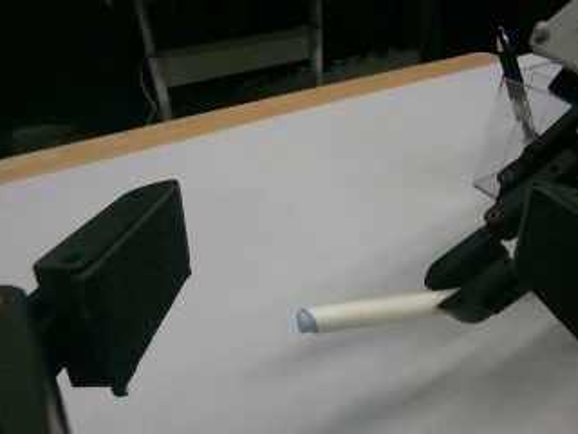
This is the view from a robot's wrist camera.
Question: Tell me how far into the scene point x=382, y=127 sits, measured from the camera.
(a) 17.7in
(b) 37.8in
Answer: a

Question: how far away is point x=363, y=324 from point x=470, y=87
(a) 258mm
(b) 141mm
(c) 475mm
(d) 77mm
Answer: c

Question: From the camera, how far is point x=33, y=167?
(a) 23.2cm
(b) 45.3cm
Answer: b

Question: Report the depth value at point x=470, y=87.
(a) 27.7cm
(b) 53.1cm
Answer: b

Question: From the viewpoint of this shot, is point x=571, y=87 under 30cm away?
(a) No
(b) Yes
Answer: b

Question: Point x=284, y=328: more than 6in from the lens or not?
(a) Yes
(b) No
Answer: a

